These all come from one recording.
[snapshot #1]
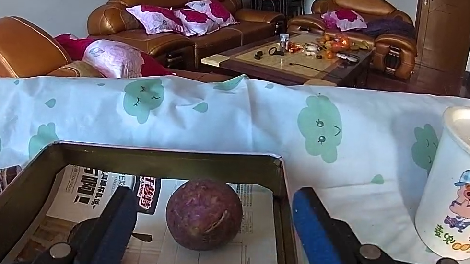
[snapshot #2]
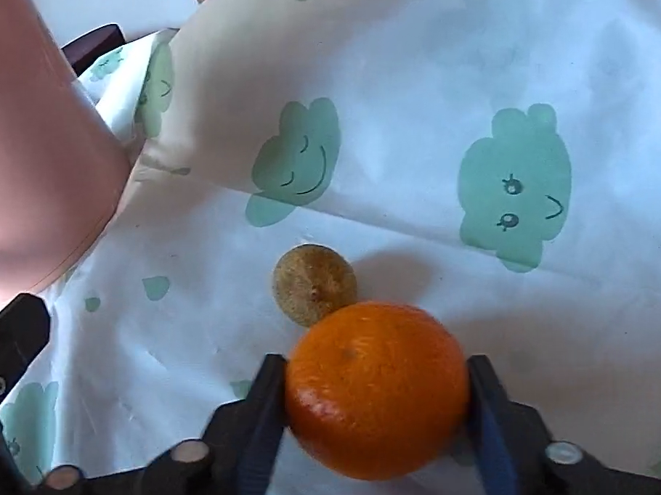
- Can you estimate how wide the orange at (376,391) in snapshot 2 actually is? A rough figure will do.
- Around 0.04 m.
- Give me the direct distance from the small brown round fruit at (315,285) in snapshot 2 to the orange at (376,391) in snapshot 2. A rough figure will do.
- Around 0.05 m.
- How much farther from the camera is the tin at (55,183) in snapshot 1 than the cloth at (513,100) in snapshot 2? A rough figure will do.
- 0.08 m.
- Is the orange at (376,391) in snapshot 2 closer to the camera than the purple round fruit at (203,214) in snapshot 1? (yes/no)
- Yes.
